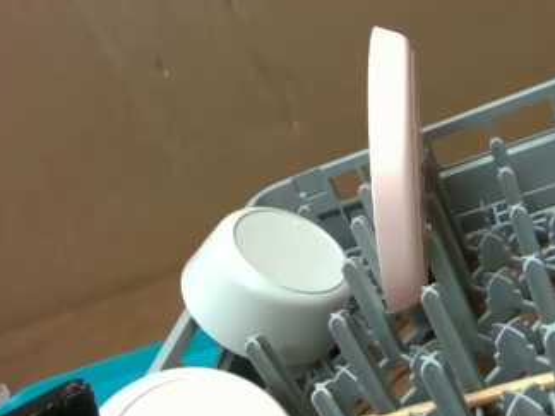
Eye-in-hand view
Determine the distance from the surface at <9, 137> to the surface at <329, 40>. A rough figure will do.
40 cm
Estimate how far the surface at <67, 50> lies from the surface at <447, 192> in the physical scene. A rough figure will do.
43 cm
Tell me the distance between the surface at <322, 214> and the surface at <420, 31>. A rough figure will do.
21 cm
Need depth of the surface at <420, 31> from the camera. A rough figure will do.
54 cm
